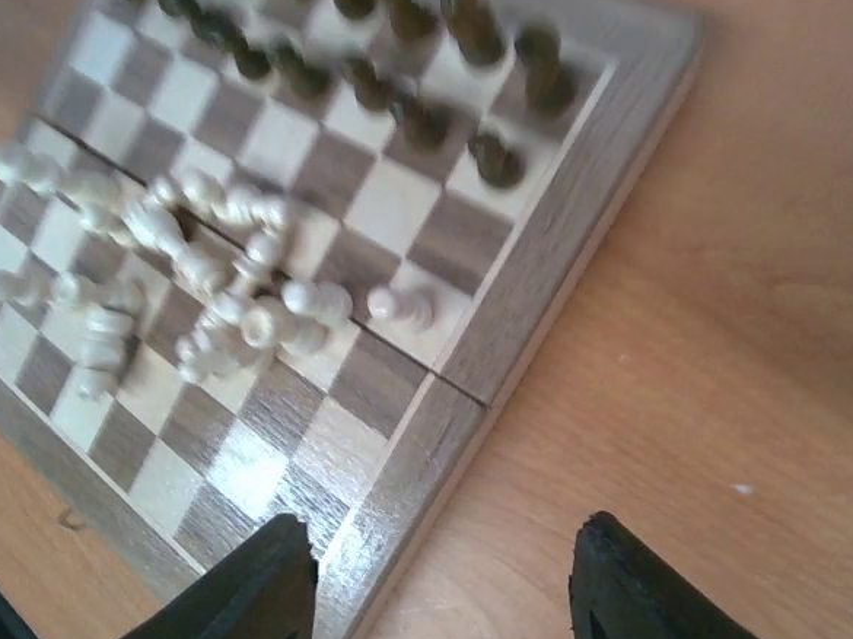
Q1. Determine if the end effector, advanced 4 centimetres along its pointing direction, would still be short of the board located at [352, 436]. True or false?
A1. True

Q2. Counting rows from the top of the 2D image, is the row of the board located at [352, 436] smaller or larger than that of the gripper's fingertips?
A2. Smaller

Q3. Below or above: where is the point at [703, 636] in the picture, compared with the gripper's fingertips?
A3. Below

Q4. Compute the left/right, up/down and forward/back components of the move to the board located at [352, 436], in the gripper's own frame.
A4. Left: 3.3 centimetres / down: 5.1 centimetres / forward: 10.2 centimetres

